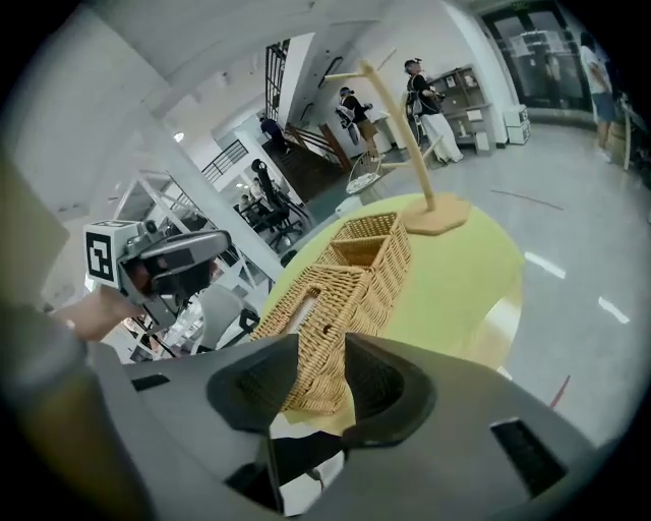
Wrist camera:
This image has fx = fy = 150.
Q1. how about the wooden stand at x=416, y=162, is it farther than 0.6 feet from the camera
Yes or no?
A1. yes

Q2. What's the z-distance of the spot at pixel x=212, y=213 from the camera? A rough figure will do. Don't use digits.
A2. five feet

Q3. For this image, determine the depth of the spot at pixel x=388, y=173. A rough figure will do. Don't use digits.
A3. six feet

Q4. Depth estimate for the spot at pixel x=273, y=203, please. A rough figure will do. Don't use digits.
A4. six feet

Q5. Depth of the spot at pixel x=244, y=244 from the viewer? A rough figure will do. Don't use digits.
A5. five feet

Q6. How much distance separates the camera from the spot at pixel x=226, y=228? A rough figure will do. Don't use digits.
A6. five feet

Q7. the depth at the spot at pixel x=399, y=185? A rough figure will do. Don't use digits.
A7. seven feet

